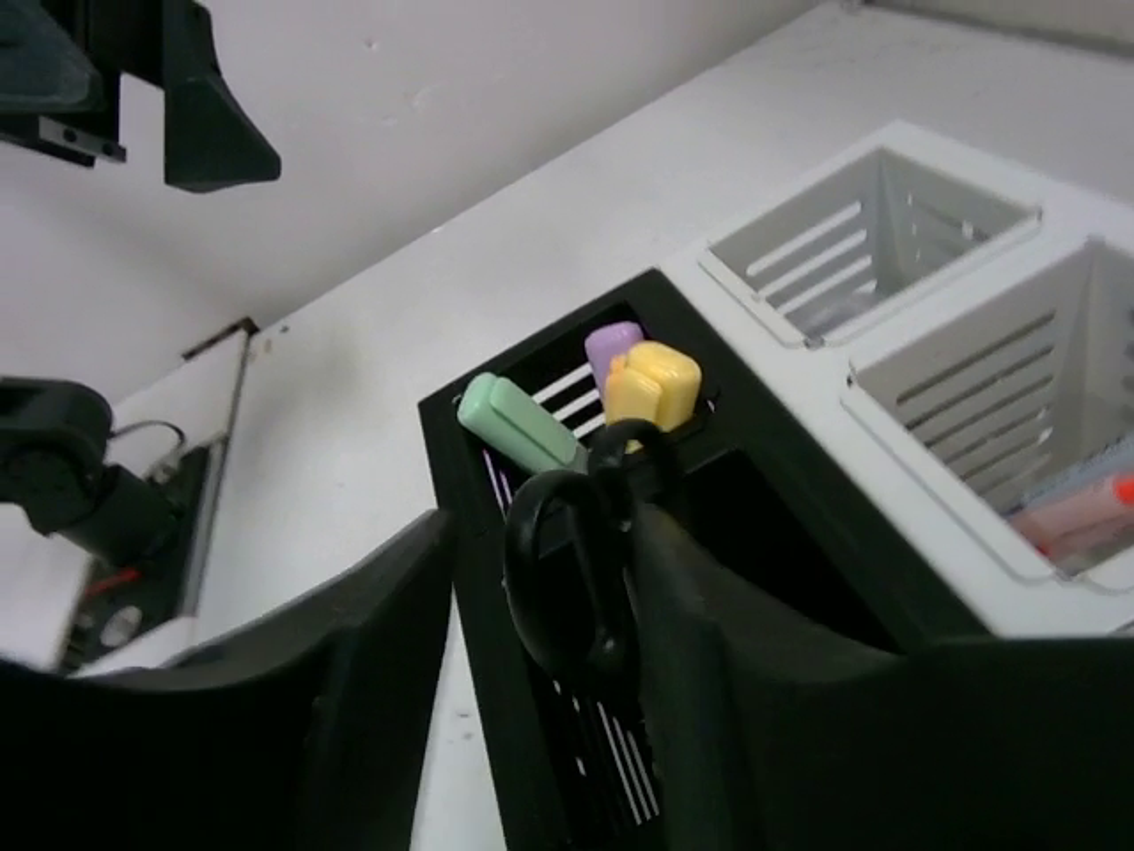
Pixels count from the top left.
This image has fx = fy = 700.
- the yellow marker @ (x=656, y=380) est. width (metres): 0.026
